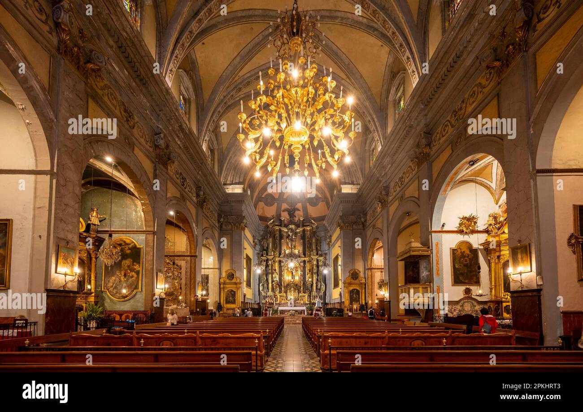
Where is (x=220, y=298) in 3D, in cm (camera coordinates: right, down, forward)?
(-361, 469, 2422)

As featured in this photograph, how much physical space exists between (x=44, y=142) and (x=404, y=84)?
12.2 meters

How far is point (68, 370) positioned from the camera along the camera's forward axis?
3666 mm

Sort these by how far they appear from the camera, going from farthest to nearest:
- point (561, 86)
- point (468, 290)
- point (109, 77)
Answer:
point (468, 290) → point (109, 77) → point (561, 86)

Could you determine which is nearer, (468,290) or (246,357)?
(246,357)

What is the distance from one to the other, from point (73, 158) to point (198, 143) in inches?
365

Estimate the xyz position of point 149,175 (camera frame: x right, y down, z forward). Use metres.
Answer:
(-3.95, -0.86, 13.28)

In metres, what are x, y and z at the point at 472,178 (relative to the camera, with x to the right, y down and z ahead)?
(6.21, -0.94, 16.42)

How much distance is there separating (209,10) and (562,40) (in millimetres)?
10513

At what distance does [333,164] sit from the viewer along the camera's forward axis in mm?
10141

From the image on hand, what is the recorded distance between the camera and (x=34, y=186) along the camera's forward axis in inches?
305

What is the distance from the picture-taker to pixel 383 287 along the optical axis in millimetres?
19922

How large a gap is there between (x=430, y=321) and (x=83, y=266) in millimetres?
10362

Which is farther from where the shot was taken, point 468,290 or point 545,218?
point 468,290

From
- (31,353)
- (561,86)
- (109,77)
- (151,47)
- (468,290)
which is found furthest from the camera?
(468,290)

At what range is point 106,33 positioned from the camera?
9.91m

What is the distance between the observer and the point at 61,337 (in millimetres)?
7480

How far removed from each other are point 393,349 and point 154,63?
957 cm

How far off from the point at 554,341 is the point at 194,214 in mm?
14466

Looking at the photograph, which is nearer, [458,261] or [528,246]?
[528,246]

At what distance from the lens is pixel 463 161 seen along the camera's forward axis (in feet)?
35.9

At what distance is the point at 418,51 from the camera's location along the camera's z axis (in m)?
13.7

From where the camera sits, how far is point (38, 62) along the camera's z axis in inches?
296
